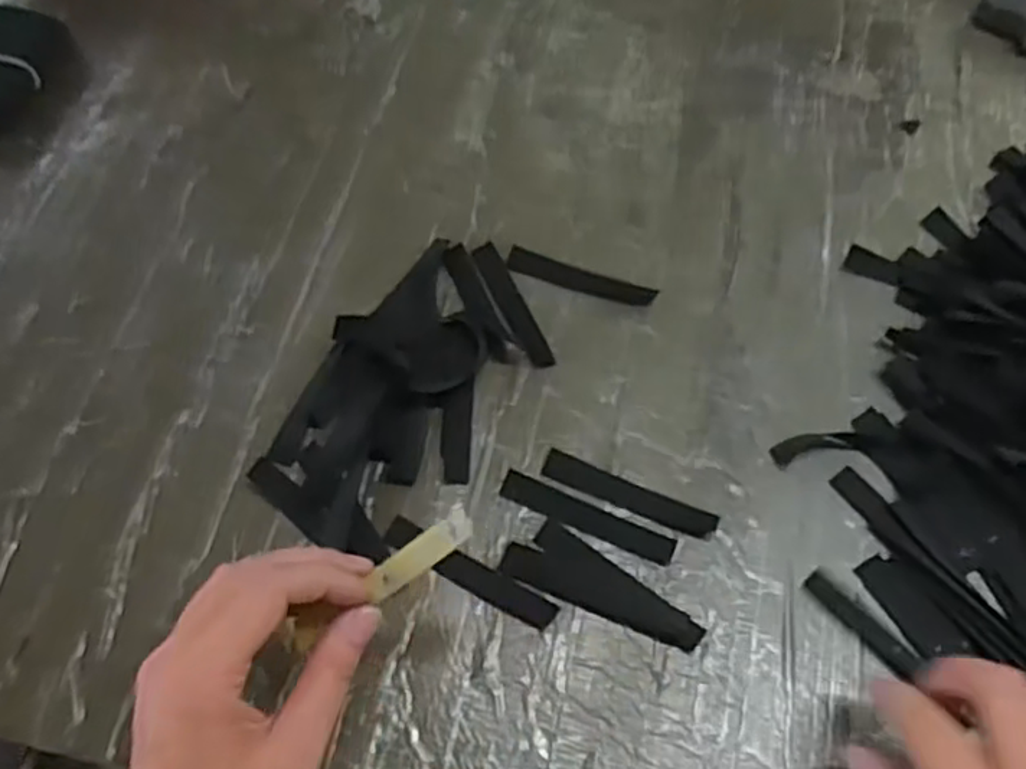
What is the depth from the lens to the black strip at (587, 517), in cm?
42.4
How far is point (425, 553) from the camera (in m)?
0.335
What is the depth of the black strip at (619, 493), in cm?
43.0
